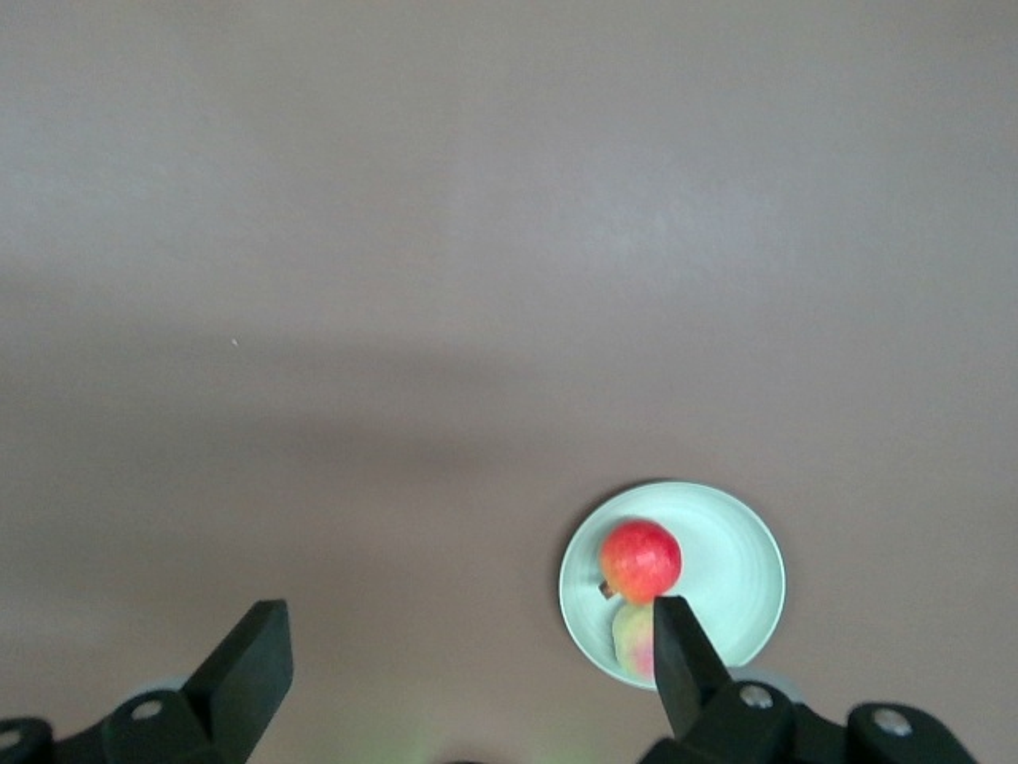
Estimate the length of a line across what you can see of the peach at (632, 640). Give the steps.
True span ≈ 7.1 cm
Endpoints: (632, 604), (632, 674)
Span in the image = 674 − 604 = 70 px
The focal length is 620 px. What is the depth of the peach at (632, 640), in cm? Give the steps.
Distance = focal length × true span ÷ span in the image = 620 × 7.1 ÷ 70 = 62.9 cm
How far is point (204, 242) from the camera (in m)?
0.606
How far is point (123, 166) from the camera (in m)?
0.598
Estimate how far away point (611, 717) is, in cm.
67.6
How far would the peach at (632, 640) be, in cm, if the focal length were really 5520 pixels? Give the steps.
Distance = focal length × true span ÷ span in the image = 5520 × 7.1 ÷ 70 = 559.9 cm
